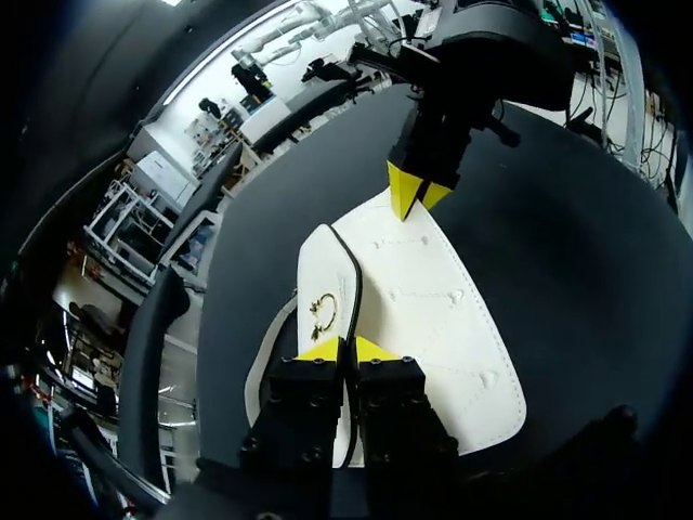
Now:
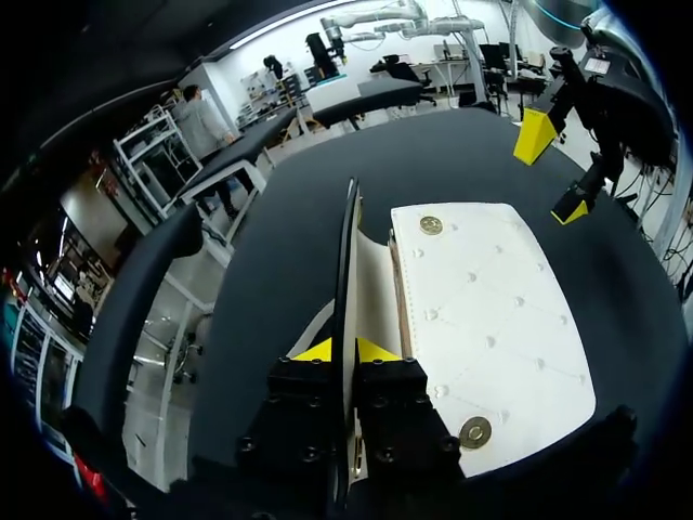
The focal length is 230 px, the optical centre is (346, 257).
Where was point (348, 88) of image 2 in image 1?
[277, 109]
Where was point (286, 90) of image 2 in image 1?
[229, 126]
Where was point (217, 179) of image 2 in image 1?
[186, 235]
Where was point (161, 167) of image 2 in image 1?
[136, 237]
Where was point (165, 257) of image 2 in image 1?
[158, 323]
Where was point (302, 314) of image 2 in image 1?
[255, 345]
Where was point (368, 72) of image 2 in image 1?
[301, 82]
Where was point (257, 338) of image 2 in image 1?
[230, 374]
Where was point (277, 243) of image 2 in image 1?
[231, 286]
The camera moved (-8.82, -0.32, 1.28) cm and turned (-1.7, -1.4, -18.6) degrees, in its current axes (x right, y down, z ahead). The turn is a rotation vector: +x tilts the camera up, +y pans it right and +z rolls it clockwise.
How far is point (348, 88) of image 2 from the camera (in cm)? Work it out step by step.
Match in image 1: (277, 109)
Lens distortion: too large to triangulate
Depth by eye ≈ 117.9 cm
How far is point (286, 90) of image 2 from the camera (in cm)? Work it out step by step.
Match in image 1: (229, 126)
Lens distortion: too large to triangulate
Depth by eye ≈ 382.2 cm
